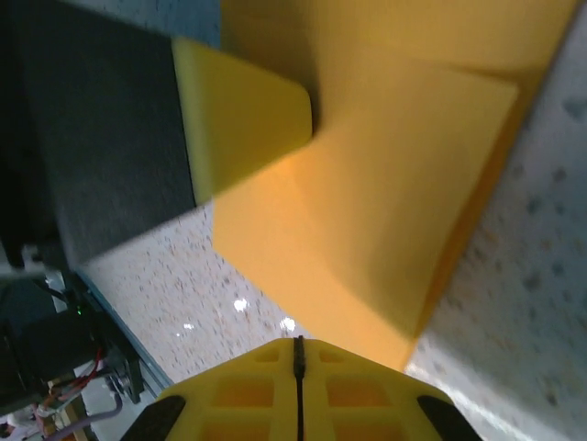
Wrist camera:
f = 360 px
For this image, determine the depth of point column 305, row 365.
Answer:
7.4 cm
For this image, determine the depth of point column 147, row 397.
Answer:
35.0 cm
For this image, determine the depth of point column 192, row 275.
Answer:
19.2 cm
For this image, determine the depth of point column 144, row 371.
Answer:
32.9 cm
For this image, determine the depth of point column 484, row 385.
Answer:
8.8 cm
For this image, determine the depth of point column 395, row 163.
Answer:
8.9 cm
